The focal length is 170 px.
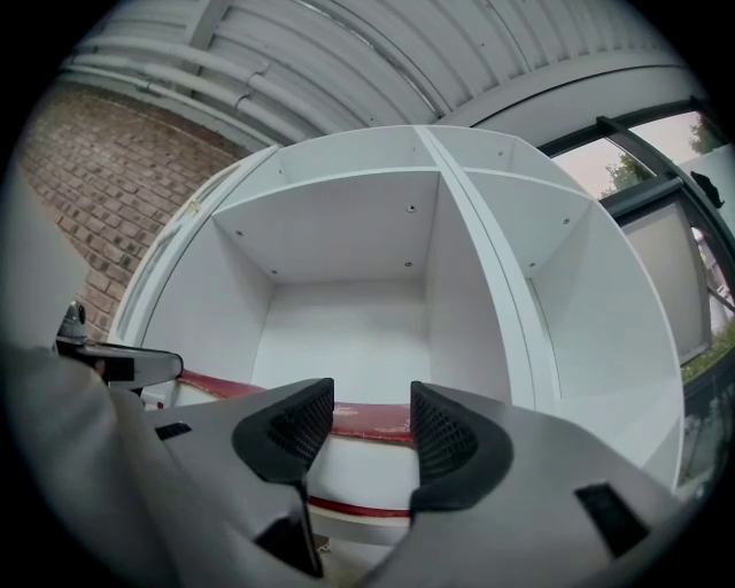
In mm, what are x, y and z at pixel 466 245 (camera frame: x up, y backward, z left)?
(45, -142, -87)

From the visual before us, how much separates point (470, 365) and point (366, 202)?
24.7 centimetres

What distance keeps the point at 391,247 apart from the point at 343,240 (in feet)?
0.296

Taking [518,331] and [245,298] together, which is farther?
[245,298]

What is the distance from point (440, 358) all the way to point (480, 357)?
13.9cm

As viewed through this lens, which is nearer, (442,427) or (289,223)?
(442,427)

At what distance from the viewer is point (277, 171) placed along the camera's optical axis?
43.0 centimetres

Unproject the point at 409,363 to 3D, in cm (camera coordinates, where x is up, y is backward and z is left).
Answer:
(-13.5, -32.5, -7.7)

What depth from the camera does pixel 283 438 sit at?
6.4 centimetres

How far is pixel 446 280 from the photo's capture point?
0.215 meters

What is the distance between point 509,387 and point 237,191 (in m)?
0.527

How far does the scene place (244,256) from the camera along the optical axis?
343 mm

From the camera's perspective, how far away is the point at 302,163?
1.485 ft

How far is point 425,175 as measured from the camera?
199 mm

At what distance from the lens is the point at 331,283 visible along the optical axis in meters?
0.440

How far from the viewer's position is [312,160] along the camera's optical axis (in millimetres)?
445

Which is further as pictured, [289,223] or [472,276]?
[289,223]

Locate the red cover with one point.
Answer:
(368, 414)
